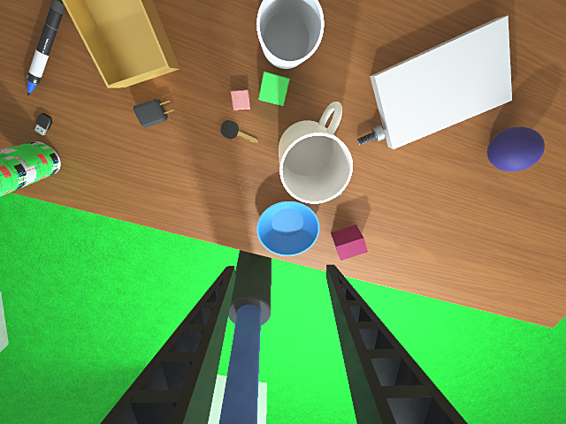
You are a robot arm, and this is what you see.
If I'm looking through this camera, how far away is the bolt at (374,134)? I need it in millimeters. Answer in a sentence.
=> The distance between the lens and the bolt at (374,134) is 413 millimetres.
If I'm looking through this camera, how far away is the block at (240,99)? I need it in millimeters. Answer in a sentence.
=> The distance between the lens and the block at (240,99) is 388 millimetres.
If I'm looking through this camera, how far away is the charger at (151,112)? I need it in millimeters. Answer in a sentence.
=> The distance between the lens and the charger at (151,112) is 386 millimetres.
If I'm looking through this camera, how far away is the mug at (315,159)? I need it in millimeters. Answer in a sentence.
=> The distance between the lens and the mug at (315,159) is 439 millimetres.
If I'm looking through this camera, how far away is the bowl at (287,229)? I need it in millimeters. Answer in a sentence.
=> The distance between the lens and the bowl at (287,229) is 494 millimetres.
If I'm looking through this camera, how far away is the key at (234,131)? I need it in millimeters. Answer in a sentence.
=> The distance between the lens and the key at (234,131) is 417 millimetres.
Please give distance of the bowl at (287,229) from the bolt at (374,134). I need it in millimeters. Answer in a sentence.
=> From the bowl at (287,229) to the bolt at (374,134) it is 214 millimetres.
